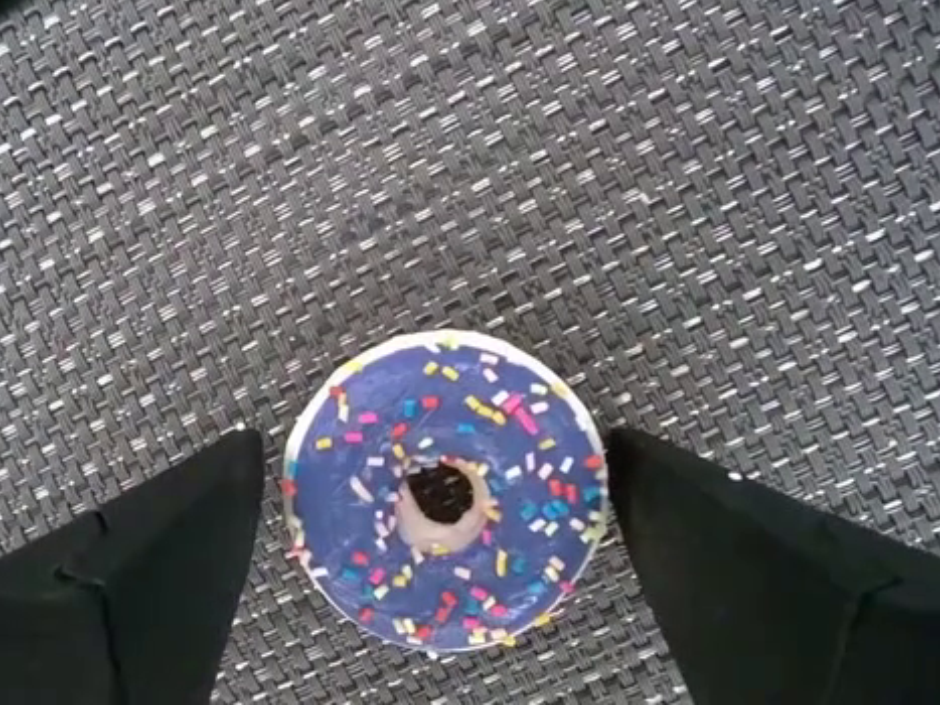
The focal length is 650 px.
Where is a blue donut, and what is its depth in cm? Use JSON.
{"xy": [443, 399], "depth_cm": 9.6}
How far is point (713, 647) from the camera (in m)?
0.079
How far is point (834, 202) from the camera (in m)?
0.106
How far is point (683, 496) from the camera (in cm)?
8.4
